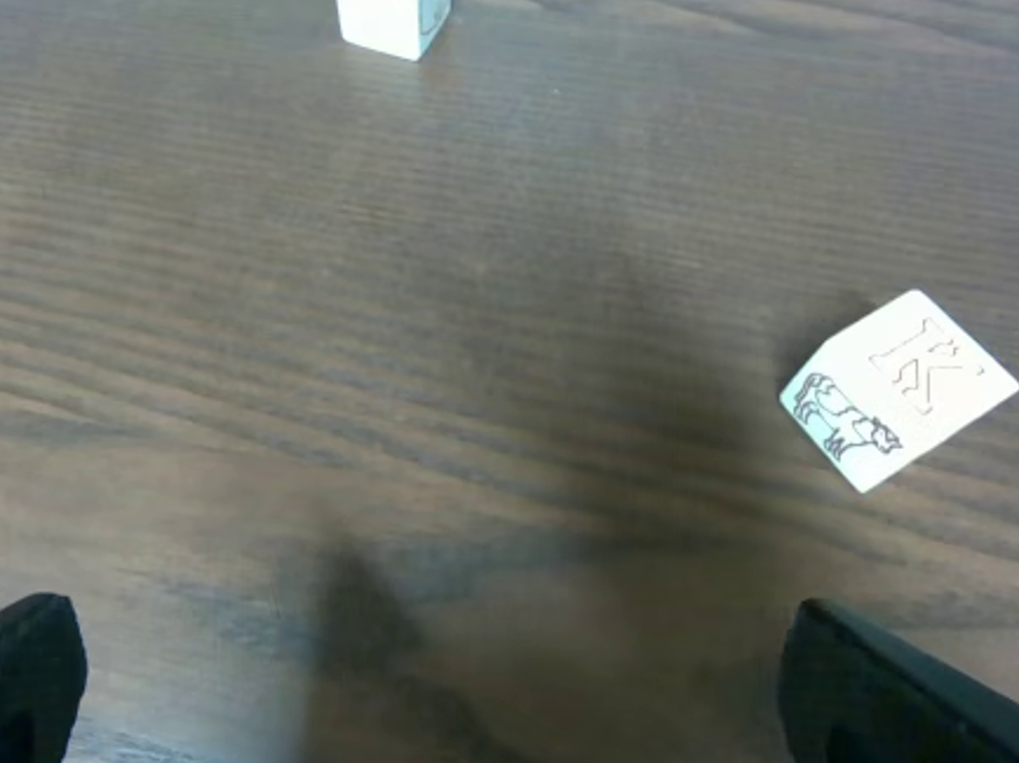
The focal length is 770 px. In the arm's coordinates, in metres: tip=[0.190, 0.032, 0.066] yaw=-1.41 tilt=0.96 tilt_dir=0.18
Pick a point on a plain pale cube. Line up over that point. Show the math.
Plain pale cube: pixel (374, 17)
Going straight down, the gripper lands at: (425, 701)
Gap right in the picture ≈ -0.017 m
Gap up in the picture ≈ 0.206 m
Picture right, in the arm's axes = (cos(yaw), sin(yaw)) = (cos(-1.41), sin(-1.41)) = (0.160, -0.987)
Picture up, in the arm's axes = (-sin(yaw), cos(yaw)) = (0.987, 0.160)
Move = gap right · picture right + gap up · picture up = -0.017 · (0.160, -0.987) + 0.206 · (0.987, 0.160) = (0.201, 0.050) m
Goal = tip + move = (0.190, 0.032) + (0.201, 0.050) = (0.391, 0.082) m
Length of the move = √(0.201² + 0.050²) = 0.207 m
Lined up already (within 0.02 m)? 0.207 ≥ 0.02, so no
